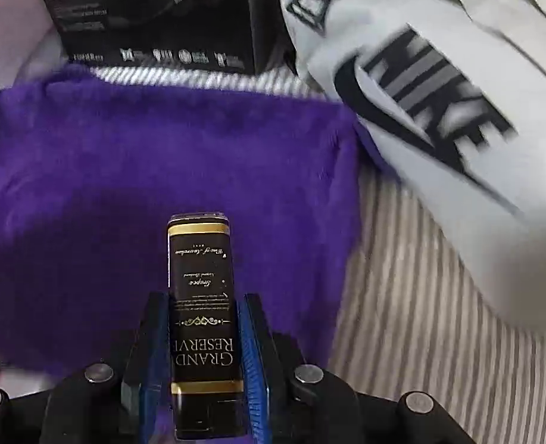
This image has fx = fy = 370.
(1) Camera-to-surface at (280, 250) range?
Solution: 21.5cm
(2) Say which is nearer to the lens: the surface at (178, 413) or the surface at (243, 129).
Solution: the surface at (178, 413)
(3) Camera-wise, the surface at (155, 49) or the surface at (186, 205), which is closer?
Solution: the surface at (186, 205)
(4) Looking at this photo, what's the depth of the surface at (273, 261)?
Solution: 21.2cm
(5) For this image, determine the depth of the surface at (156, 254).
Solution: 21.4cm
